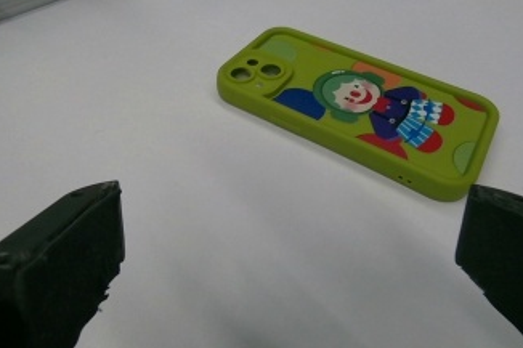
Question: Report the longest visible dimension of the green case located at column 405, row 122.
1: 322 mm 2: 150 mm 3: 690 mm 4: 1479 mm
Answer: 2

